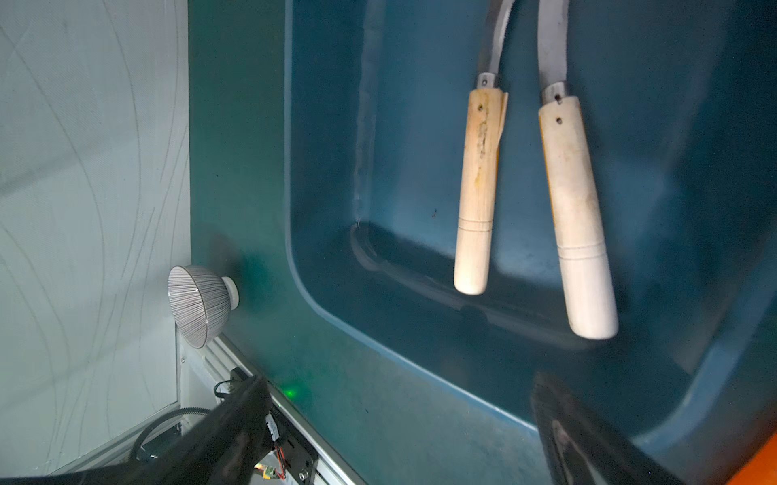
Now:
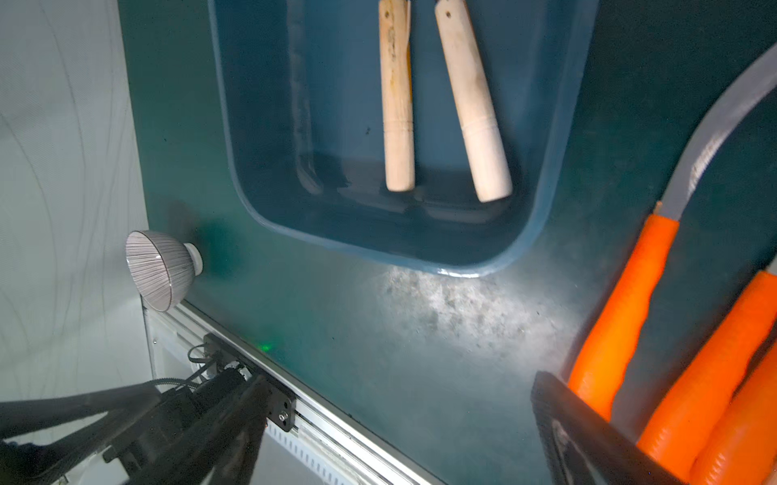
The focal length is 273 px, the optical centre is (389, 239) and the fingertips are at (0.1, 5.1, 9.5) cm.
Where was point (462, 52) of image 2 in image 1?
[573, 166]
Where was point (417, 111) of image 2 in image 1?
[500, 208]
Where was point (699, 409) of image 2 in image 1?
out of view
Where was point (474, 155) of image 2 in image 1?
[573, 282]
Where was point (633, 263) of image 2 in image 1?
out of view
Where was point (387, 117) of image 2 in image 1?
[466, 214]
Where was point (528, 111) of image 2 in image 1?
[651, 236]
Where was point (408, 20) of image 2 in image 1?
[503, 113]
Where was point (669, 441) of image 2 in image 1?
out of view
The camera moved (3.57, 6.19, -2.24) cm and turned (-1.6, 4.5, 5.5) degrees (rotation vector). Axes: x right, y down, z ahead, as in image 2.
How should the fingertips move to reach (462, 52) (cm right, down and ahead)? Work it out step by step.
Same point in image 1: (573, 166)
Lens distortion: small, but non-square pixels can throw off triangulation
Estimated depth ≈ 17.3 cm
Right of the camera ≈ 4.6 cm
Down from the camera ≈ -11.1 cm
Offset = (right, down, depth) − fingertips = (4.6, -11.1, 17.3) − (0.1, 5.1, 9.5) = (4.5, -16.2, 7.8) cm
Between the fingers? no
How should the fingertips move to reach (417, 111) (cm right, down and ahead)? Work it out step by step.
Same point in image 1: (500, 208)
Lens distortion: small, but non-square pixels can throw off triangulation
Estimated depth ≈ 21.8 cm
Right of the camera ≈ 2.2 cm
Down from the camera ≈ -9.6 cm
Offset = (right, down, depth) − fingertips = (2.2, -9.6, 21.8) − (0.1, 5.1, 9.5) = (2.1, -14.7, 12.3) cm
Between the fingers? no
